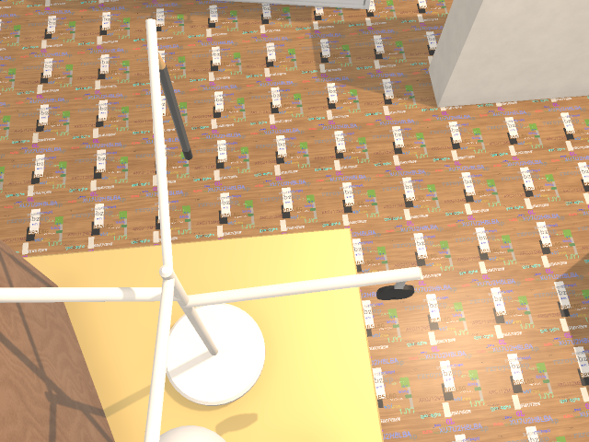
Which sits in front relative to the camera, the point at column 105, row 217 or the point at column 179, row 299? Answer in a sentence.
Of the point at column 105, row 217 and the point at column 179, row 299, the camera is closer to the point at column 179, row 299.
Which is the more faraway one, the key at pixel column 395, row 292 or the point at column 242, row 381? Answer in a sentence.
Of the key at pixel column 395, row 292 and the point at column 242, row 381, the camera is farther from the point at column 242, row 381.
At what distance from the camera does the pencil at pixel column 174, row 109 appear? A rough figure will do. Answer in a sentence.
The picture puts the pencil at pixel column 174, row 109 at a depth of 42 cm.
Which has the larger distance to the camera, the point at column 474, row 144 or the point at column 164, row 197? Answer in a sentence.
Between the point at column 474, row 144 and the point at column 164, row 197, the greater distance from the camera belongs to the point at column 474, row 144.
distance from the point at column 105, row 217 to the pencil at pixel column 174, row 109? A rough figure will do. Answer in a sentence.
Going straight from the point at column 105, row 217 to the pencil at pixel column 174, row 109 covers 124 cm.
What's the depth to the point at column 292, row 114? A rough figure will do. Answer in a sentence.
The point at column 292, row 114 has a depth from the camera of 172 cm.
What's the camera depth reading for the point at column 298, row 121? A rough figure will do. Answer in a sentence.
The camera's distance to the point at column 298, row 121 comes out to 171 cm.
